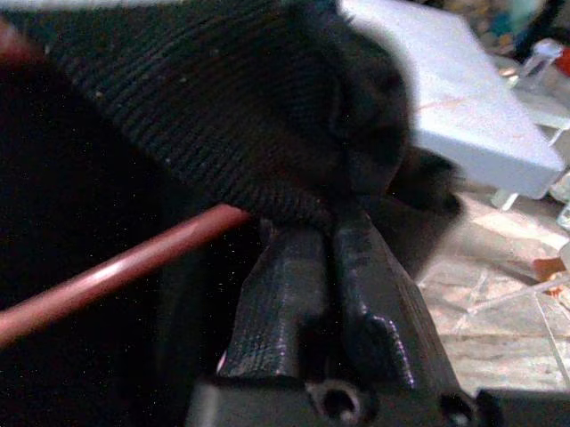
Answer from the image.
Input: So how far away from us is the surface at (362,134) in this picture? Measure in centimetres. Use a full sentence.
Output: From the lens, the surface at (362,134) is about 8.9 cm away.
Input: Tell me if the surface at (468,145) is farther away than the surface at (369,269). (Y/N)
Output: Y
Input: Measure the surface at (362,134) to the surface at (208,93), straight line. Measure in centimetres. Use a full sentence.
Output: As the crow flies, the surface at (362,134) to the surface at (208,93) is 4.1 cm.
Input: Distance from the surface at (403,148) to the surface at (369,269)? Measure in centimetres. Use a full sentence.
Output: The surface at (369,269) and the surface at (403,148) sit about 4.4 cm from each other.
Input: Estimate depth: the surface at (376,189). Measure in centimetres. Use a full sentence.
Output: The distance between the lens and the surface at (376,189) is 9.9 cm.
Input: The surface at (403,148) — depth? Measure in centimetres. Use a full sentence.
Output: Measured from the camera, the surface at (403,148) is 9.5 cm away.
Input: What's the z-distance of the surface at (223,57) from the camera? Measure in centimetres. Use a full sentence.
Output: The surface at (223,57) has a depth from the camera of 6.5 cm.
